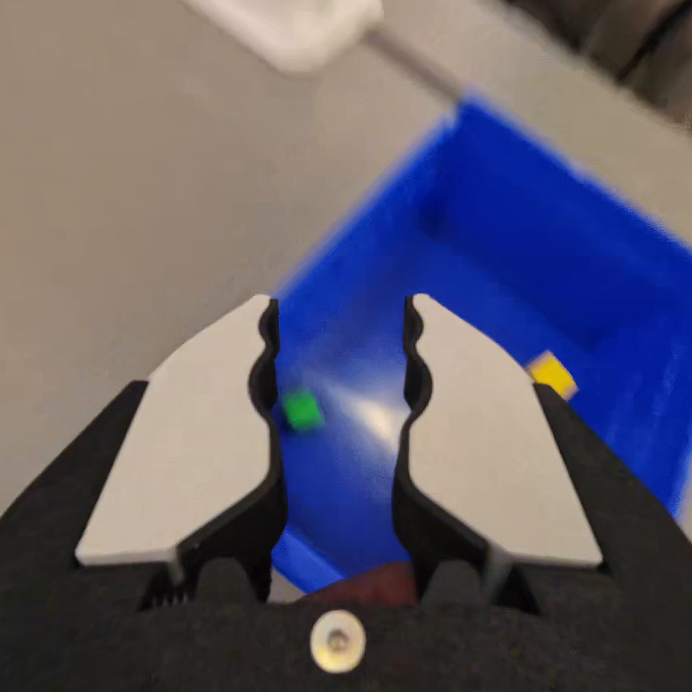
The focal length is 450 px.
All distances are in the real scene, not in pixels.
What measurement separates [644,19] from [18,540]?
274.0cm

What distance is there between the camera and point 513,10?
1.733m

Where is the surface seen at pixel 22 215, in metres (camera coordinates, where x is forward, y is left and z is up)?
(0.305, 0.224, 0.092)

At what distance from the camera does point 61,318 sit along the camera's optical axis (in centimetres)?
28.8

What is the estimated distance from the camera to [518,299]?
0.371m

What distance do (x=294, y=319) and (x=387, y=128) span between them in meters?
0.251

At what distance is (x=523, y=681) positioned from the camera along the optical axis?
48mm

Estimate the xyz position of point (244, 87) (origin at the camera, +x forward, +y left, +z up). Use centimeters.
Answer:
(38.5, 8.9, 22.9)

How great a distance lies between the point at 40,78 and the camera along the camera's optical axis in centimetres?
34.3

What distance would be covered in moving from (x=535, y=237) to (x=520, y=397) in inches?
11.17

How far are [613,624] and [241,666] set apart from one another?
0.146 feet

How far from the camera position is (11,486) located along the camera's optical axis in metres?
0.251

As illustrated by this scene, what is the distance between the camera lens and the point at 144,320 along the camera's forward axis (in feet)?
0.981

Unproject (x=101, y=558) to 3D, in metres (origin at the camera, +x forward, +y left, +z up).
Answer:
(0.062, 0.033, -0.029)

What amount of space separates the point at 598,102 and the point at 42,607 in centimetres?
61.4

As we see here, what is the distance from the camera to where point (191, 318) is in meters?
0.306

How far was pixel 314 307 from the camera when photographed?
274mm
